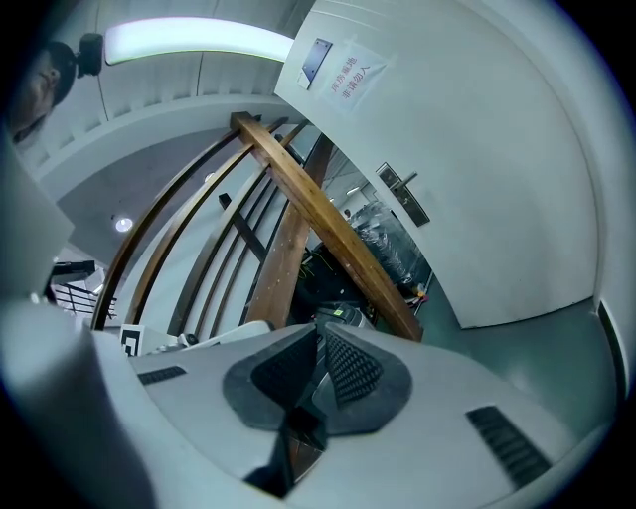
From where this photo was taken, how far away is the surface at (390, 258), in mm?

1344 mm.

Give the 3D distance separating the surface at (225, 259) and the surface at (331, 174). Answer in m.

3.466 m.

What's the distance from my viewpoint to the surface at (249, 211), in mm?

2248 mm.

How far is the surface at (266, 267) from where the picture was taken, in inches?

30.3 in.

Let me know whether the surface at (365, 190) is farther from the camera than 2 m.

Yes.

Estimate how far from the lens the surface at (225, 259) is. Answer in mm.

1865 mm.

